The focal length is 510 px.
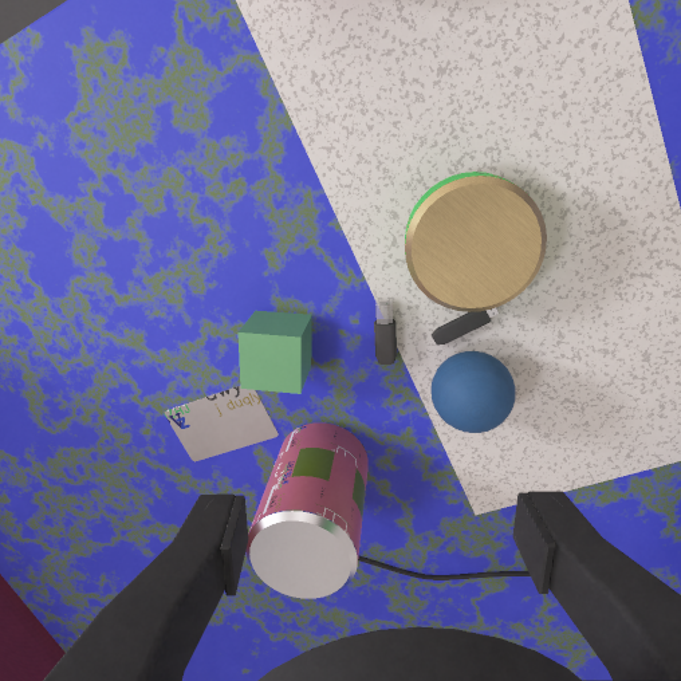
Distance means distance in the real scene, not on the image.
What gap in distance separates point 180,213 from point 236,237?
44 mm

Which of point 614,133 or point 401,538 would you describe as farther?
point 401,538

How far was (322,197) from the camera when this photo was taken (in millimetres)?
343

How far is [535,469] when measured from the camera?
0.408 metres

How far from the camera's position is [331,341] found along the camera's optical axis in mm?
385

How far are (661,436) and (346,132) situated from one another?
0.318 meters

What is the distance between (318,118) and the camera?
0.323 meters

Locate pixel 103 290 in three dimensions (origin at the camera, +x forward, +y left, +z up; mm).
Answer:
(390, 184, 39)

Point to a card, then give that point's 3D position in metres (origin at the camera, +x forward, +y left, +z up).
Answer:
[221,422], at (0.425, 0.100, -0.069)

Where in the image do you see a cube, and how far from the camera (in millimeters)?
[275,351], 345 millimeters

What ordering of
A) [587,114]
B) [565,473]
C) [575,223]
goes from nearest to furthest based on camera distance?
1. [587,114]
2. [575,223]
3. [565,473]

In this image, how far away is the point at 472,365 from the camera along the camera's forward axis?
33.5 centimetres

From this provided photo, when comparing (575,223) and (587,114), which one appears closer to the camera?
(587,114)

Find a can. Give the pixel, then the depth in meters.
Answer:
(475, 241), 0.308 meters

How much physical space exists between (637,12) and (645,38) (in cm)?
1.4

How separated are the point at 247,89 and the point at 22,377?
1.014ft

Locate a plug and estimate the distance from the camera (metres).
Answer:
(463, 326), 0.361 metres

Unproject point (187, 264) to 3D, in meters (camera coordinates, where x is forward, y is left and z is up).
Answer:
(0.374, 0.114, 0.056)

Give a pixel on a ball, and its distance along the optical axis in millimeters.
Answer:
(473, 392), 328 millimeters

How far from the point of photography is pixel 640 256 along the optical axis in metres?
0.334

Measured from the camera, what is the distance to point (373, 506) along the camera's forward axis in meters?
0.442

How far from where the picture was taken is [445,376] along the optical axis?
341 millimetres
